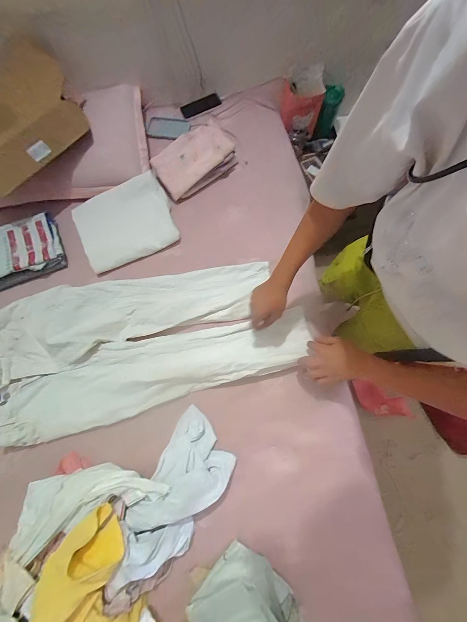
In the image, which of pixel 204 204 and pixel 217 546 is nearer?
pixel 217 546

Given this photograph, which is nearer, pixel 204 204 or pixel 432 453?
pixel 204 204

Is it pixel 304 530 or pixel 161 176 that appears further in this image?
pixel 161 176

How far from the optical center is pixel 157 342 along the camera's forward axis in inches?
26.19

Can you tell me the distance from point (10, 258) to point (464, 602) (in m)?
2.17

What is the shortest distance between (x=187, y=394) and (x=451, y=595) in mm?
1486

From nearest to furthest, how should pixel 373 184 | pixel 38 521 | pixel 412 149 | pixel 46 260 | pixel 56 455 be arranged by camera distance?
pixel 412 149
pixel 373 184
pixel 38 521
pixel 56 455
pixel 46 260

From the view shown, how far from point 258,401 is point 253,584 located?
1.155ft

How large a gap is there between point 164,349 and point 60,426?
1.051ft

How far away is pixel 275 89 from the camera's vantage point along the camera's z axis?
82.9cm

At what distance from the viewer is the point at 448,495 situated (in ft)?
3.66

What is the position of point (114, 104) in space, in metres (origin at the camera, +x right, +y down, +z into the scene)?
(-0.416, -0.721, 0.819)

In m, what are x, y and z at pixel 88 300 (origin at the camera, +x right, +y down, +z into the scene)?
(-0.425, -0.032, 0.686)

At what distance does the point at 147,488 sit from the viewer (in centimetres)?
53.3

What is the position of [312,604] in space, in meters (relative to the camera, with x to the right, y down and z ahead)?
(0.166, 0.619, 0.494)

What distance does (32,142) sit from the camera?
2.121 ft

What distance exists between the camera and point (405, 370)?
0.43 metres

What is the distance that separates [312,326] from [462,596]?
1.42 m

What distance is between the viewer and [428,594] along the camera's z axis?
0.98m

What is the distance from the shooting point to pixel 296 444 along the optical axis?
590 millimetres

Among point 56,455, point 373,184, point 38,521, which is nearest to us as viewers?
point 373,184

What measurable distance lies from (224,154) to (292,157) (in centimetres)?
26.7

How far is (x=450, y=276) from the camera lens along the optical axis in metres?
0.23
